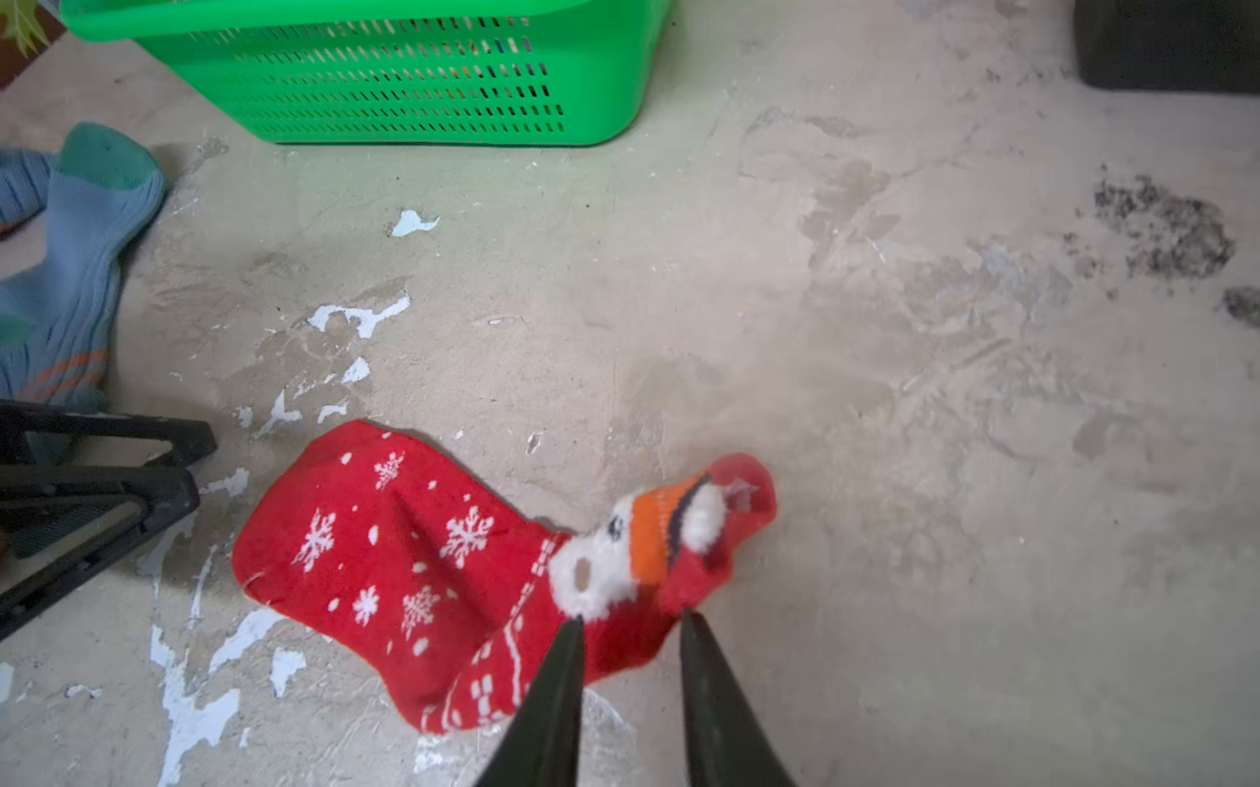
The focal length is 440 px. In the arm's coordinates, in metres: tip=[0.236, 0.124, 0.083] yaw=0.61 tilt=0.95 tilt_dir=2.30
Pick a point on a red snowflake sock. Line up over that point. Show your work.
Red snowflake sock: pixel (378, 547)
Going straight down, the gripper lands at: (664, 642)
Error right in the image ~ -0.118 m
Error up in the image ~ 0.032 m
Image right, in the arm's axes = (cos(yaw), sin(yaw)) = (cos(0.61), sin(0.61)) = (0.820, 0.573)
Image up, in the arm's axes = (-sin(yaw), cos(yaw)) = (-0.573, 0.820)
Move = error right * image right + error up * image up = -0.118 * (0.820, 0.573) + 0.032 * (-0.573, 0.820) = (-0.115, -0.041) m
Target = tip + move = (0.236, 0.124) + (-0.115, -0.041) = (0.121, 0.083) m
Length of the move = sqrt((-0.115)**2 + (-0.041)**2) = 0.122 m
Lined up already (within 0.02 m)? 0.122 >= 0.02, so no
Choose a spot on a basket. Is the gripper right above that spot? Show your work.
Basket: pixel (483, 72)
Going straight down, the gripper lands at: (664, 642)
Error right in the image ~ -0.082 m
Error up in the image ~ 0.251 m
Image right, in the arm's axes = (cos(yaw), sin(yaw)) = (cos(0.61), sin(0.61)) = (0.820, 0.573)
Image up, in the arm's axes = (-sin(yaw), cos(yaw)) = (-0.573, 0.820)
Move = error right * image right + error up * image up = -0.082 * (0.820, 0.573) + 0.251 * (-0.573, 0.820) = (-0.211, 0.159) m
Target = tip + move = (0.236, 0.124) + (-0.211, 0.159) = (0.025, 0.283) m
Length of the move = sqrt((-0.211)**2 + 0.159**2) = 0.264 m
Lined up (within 0.02 m)? 0.264 >= 0.02, so no
